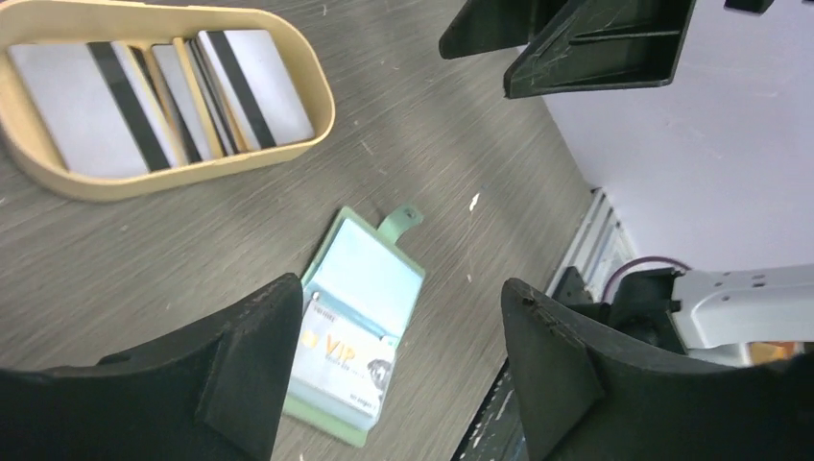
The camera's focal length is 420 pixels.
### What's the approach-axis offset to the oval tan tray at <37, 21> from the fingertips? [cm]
14.2 cm

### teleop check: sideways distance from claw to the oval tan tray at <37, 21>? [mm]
192 mm to the left

